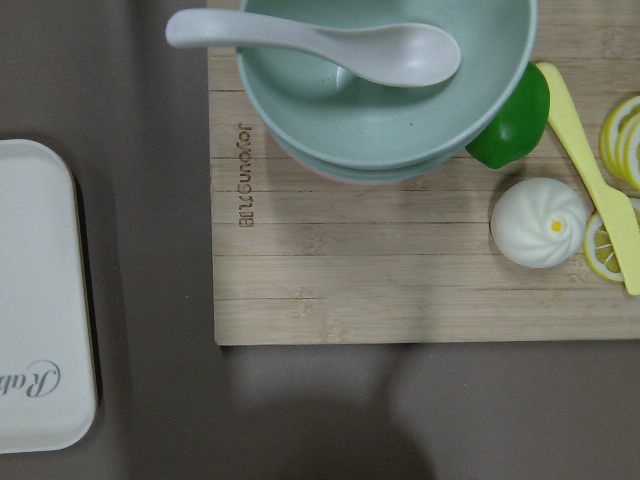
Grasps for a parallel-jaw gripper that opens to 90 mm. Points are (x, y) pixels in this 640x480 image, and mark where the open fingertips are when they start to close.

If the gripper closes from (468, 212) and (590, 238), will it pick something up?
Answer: Yes

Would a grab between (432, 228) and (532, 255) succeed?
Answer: No

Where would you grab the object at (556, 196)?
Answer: [[520, 280], [539, 163]]

